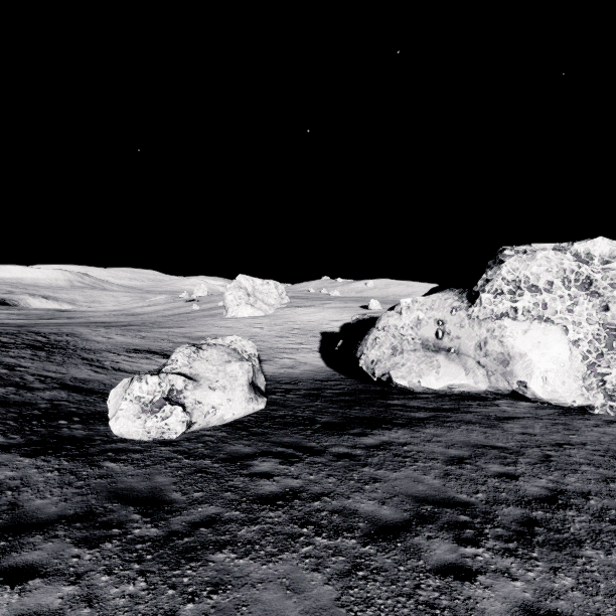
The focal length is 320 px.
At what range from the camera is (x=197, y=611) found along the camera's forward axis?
371 centimetres

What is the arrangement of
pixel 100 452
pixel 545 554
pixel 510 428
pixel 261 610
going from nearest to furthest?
1. pixel 261 610
2. pixel 545 554
3. pixel 100 452
4. pixel 510 428

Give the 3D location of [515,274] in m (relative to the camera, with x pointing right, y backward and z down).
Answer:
(9.04, -13.86, -1.44)

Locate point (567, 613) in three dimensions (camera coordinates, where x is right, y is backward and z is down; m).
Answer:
(3.24, -3.93, 3.82)

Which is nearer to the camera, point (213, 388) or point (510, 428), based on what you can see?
point (213, 388)

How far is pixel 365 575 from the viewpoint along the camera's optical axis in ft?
14.4

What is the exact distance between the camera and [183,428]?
29.1 feet

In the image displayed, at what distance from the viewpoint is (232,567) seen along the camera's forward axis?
174 inches

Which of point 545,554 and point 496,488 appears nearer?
point 545,554

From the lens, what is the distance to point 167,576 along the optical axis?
419 cm

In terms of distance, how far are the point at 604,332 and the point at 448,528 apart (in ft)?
38.0

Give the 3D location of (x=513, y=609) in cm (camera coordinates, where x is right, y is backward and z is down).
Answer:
(258, -396, 379)

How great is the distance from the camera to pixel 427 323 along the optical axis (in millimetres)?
16907

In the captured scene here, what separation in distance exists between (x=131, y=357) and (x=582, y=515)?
1052 inches

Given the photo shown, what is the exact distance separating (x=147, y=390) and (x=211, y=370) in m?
2.77

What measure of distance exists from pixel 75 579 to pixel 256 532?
2376 mm

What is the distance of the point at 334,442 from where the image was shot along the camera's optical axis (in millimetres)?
9553

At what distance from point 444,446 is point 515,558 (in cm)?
471

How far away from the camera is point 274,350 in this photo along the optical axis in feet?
113

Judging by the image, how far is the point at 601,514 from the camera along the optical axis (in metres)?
6.17

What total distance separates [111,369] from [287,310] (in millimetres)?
38910

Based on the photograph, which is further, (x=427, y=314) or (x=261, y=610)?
(x=427, y=314)

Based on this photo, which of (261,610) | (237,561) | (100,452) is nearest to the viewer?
(261,610)
